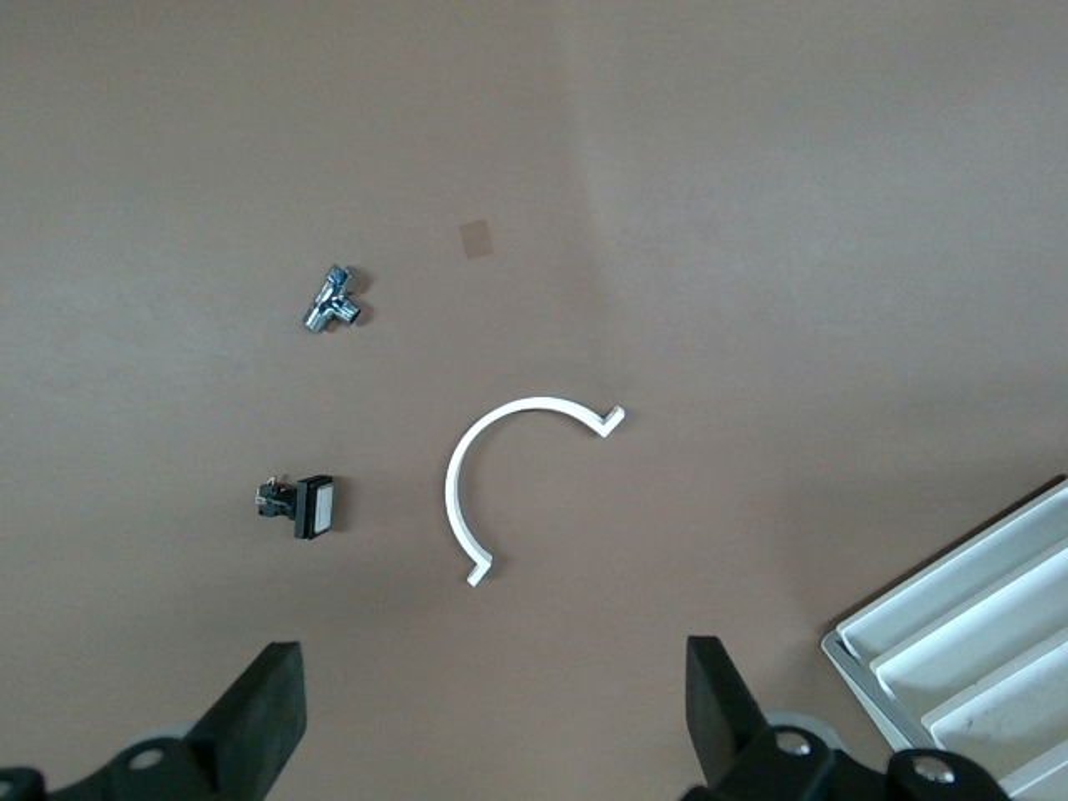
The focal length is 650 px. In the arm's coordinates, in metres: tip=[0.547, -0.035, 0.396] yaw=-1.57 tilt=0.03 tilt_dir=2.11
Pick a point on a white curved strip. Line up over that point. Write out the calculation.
White curved strip: at (606, 424)
Going straight down, the gripper lands at: (539, 431)
Gap right in the picture ~ 0.057 m
Gap up in the picture ~ 0.008 m
Picture right, in the arm's axes = (cos(yaw), sin(yaw)) = (cos(-1.57), sin(-1.57)) = (0.001, -1.000)
Picture up, in the arm's axes = (-sin(yaw), cos(yaw)) = (1.000, 0.001)
Move = gap right * picture right + gap up * picture up = 0.057 * (0.001, -1.000) + 0.008 * (1.000, 0.001) = (0.008, -0.057) m
Target = tip + move = (0.547, -0.035) + (0.008, -0.057) = (0.555, -0.092) m
Length of the move = sqrt(0.008**2 + (-0.057)**2) = 0.058 m
Already lined up (within 0.02 m)? 0.058 >= 0.02, so no
